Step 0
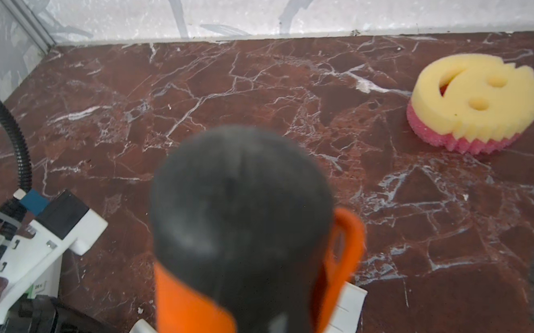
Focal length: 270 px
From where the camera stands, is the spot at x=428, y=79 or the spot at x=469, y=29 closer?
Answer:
the spot at x=428, y=79
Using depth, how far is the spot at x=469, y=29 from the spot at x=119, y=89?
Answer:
53.4 centimetres
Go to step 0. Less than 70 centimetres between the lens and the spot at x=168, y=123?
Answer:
yes
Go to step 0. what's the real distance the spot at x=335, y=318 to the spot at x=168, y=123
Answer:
31.2 centimetres
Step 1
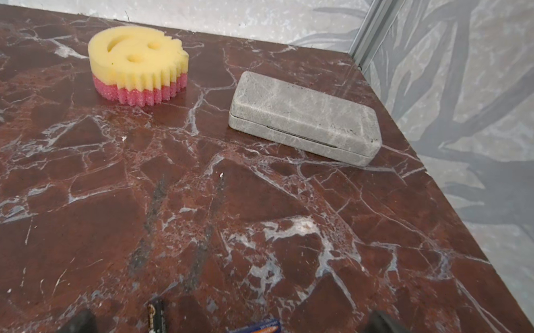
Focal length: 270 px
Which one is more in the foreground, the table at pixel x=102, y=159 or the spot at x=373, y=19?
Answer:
the table at pixel x=102, y=159
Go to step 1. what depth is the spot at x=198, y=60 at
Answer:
37.2 centimetres
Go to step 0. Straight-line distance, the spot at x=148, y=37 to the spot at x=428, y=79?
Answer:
51.8 centimetres
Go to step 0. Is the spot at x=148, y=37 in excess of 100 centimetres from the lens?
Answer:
no
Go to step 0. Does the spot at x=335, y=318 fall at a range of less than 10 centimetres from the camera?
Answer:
no
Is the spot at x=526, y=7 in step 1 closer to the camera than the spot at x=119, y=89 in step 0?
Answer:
yes
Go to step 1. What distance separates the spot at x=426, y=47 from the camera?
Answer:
43.5 centimetres
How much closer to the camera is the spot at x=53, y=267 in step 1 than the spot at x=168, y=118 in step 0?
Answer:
22.9 centimetres
